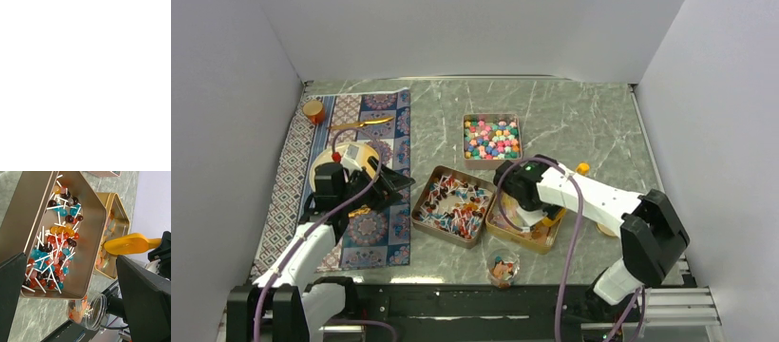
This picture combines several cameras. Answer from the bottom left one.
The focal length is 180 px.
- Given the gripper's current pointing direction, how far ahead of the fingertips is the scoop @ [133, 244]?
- 21.5 centimetres.
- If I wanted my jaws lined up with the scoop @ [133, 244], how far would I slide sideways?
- 15.4 centimetres to the right.
